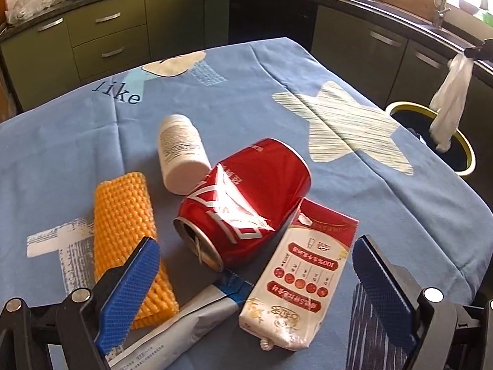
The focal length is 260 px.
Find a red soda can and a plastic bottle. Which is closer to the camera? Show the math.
Red soda can: pixel (249, 195), depth ≈ 20.1 cm
Plastic bottle: pixel (185, 164), depth ≈ 22.7 cm
Compare the depths: 20.1 < 22.7
Closer: red soda can
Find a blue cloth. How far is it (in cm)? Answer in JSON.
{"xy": [46, 160], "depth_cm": 26.9}
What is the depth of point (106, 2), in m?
1.043
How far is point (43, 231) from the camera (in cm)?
20.8
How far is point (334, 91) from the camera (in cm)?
42.2
